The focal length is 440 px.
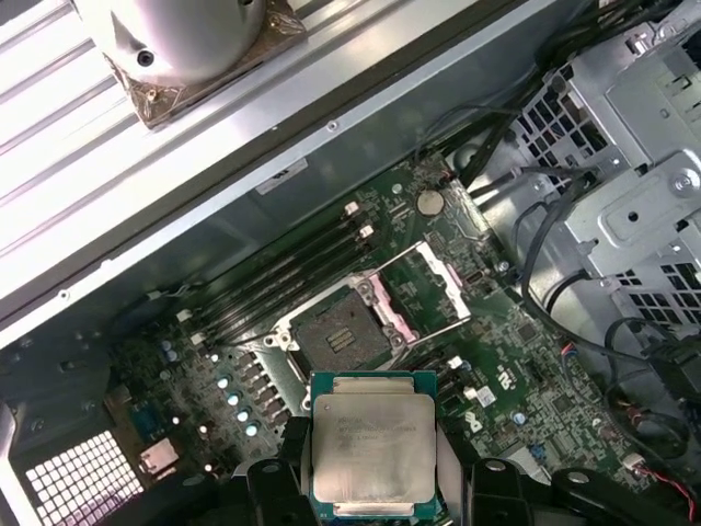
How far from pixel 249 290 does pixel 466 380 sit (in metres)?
0.177

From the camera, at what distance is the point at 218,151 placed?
0.368 m

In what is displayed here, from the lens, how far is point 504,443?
0.322 metres

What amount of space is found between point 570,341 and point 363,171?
0.192 metres

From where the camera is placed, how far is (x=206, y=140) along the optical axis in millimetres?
369

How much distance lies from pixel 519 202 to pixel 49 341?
338 millimetres

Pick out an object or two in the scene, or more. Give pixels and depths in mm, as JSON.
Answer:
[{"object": "cpu", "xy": [371, 444], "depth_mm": 152}, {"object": "green board", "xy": [527, 395], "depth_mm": 325}, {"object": "cover", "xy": [450, 286], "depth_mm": 325}]

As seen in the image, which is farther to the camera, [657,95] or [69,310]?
[657,95]

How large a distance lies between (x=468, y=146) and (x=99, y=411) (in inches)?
13.15

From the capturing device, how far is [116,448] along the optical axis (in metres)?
0.288

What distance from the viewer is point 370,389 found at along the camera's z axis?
15.9cm

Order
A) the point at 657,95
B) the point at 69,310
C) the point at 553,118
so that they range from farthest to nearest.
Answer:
1. the point at 553,118
2. the point at 657,95
3. the point at 69,310

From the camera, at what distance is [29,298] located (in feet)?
0.610

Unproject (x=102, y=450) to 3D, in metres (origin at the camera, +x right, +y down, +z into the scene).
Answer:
(-0.157, 0.117, 0.276)

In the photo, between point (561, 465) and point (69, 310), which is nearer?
point (69, 310)

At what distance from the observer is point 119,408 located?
0.311 meters

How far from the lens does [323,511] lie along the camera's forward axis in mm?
153

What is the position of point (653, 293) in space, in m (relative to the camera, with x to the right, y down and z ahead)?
(0.217, 0.018, 0.306)
